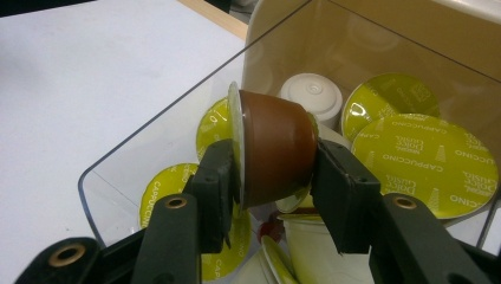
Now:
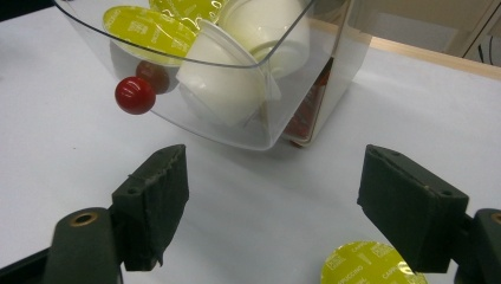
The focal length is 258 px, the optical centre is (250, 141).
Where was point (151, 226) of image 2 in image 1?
on the gripper
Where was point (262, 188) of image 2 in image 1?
out of view
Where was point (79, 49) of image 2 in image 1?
[91, 75]
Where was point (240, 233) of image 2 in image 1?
out of view
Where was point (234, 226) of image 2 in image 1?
out of view
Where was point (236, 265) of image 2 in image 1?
out of view
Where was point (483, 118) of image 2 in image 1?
out of view
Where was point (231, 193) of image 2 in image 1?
out of view
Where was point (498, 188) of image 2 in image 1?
out of view
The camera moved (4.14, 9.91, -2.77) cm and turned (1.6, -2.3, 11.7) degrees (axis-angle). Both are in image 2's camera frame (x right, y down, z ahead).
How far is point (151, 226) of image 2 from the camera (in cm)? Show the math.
In image 1: it moves with the camera, so can't triangulate
Depth: about 6.7 cm
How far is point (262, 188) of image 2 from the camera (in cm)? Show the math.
In image 1: out of view, so can't triangulate
Depth: about 21.6 cm
